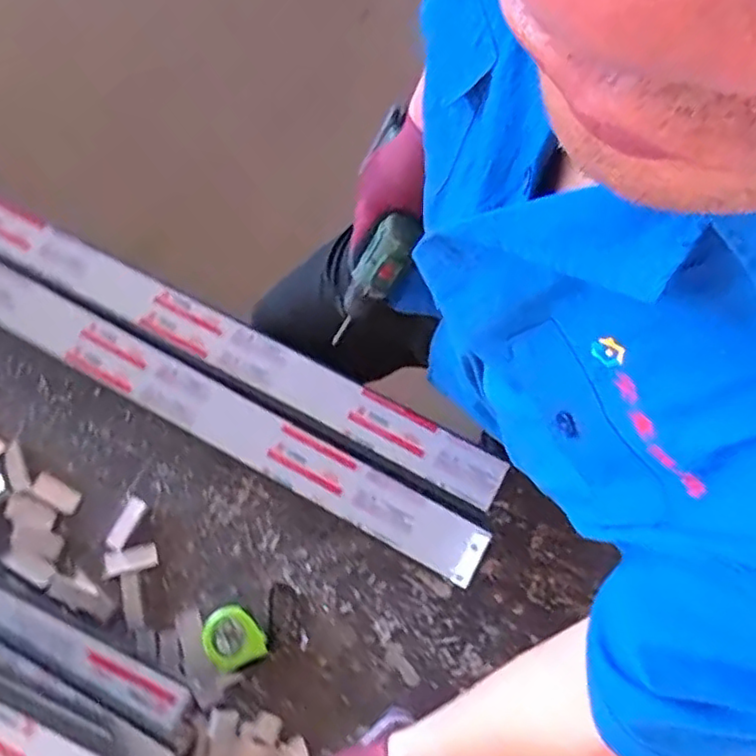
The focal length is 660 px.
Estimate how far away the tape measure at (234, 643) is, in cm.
78.0
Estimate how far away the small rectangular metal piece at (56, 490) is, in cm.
87.3
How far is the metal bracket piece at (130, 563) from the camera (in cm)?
82.9
